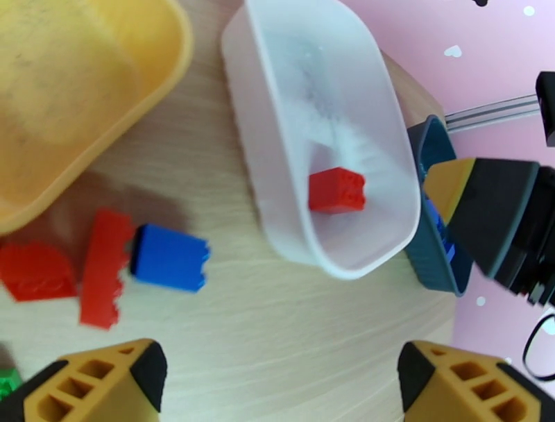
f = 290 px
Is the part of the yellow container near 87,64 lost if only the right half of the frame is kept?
yes
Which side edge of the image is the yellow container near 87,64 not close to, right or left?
right
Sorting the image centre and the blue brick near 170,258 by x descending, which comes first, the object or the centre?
the centre
